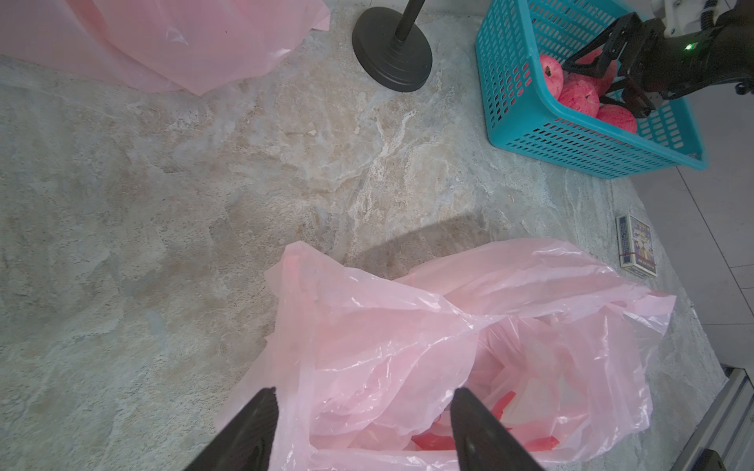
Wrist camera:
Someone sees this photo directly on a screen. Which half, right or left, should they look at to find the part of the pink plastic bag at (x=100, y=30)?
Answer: left
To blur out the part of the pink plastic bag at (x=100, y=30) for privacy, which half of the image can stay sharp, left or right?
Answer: right
